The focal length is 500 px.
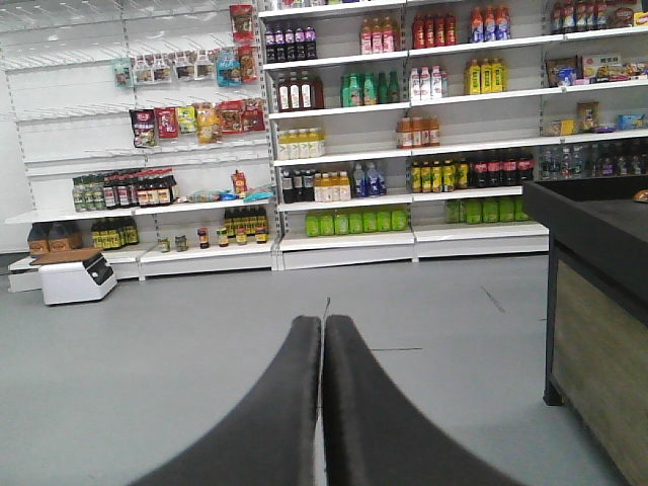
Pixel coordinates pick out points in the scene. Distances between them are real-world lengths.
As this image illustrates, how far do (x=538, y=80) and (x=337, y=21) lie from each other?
53.25 inches

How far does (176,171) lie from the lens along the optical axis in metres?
3.591

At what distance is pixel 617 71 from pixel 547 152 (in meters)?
0.610

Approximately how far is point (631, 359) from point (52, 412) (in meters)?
1.878

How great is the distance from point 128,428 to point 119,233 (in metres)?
2.117

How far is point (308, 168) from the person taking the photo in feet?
11.218

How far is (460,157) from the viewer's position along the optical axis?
3.348 meters

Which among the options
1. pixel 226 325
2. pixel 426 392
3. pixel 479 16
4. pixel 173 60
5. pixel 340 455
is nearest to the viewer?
pixel 340 455

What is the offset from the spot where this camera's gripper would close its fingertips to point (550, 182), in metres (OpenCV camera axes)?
(0.711, -0.170, 1.438)

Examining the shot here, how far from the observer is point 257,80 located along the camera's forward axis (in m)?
3.406

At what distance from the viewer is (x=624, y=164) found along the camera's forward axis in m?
3.095

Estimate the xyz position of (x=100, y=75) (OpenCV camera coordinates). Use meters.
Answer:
(-1.490, -1.038, 3.442)

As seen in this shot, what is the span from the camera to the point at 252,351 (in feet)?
7.122

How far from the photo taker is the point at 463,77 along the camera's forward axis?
10.767ft

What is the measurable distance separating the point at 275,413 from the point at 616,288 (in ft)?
4.261

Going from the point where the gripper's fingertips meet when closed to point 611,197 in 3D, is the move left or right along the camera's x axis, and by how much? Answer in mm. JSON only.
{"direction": "right", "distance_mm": 894}

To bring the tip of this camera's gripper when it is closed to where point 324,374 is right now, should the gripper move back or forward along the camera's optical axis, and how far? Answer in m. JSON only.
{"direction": "back", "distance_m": 0.034}

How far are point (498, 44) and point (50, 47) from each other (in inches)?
113.93

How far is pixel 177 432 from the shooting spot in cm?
165.0

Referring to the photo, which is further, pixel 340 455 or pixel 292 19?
pixel 292 19

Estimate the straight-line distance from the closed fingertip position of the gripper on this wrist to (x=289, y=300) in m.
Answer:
2.569

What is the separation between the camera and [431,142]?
3.260m

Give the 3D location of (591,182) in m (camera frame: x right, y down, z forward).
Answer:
(0.826, -0.137, 1.535)

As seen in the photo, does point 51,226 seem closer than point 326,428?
No

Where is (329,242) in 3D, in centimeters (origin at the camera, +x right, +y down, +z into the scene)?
(6.1, 9.7, 329.4)

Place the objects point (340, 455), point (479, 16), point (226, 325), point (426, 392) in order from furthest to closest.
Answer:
point (479, 16) > point (226, 325) > point (426, 392) > point (340, 455)

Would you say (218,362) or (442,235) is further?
(442,235)
